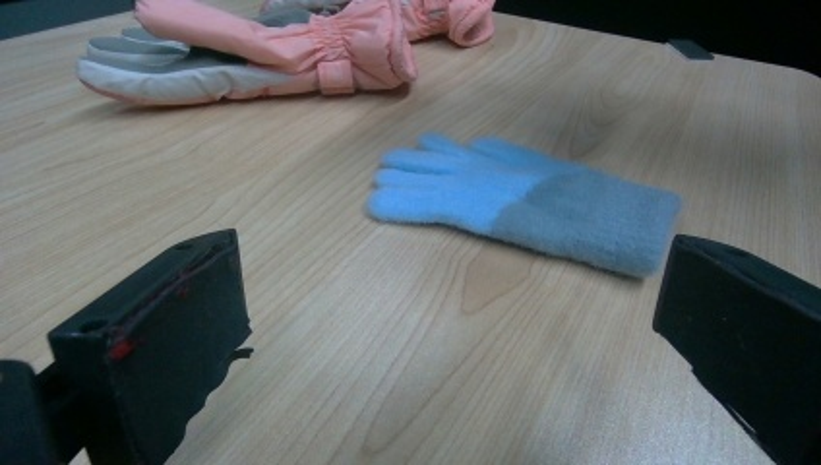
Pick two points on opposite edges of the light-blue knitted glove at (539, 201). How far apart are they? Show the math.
Physical span: about 13.5 cm
Edge pixels: (380, 166), (671, 231)
Apparent span = sqrt((671 - 380)^2 + (231 - 166)^2) = 298 px
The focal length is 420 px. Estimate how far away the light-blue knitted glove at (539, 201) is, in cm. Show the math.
Distance = focal length * physical span / apparent span = 420 * 13.5 / 298 = 19.0 cm
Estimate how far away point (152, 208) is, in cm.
19.6
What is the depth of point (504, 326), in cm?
15.0
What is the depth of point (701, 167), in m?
0.230
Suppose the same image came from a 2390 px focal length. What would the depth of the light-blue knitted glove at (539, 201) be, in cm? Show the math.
Distance = focal length * physical span / apparent span = 2390 * 13.5 / 298 = 108.3 cm
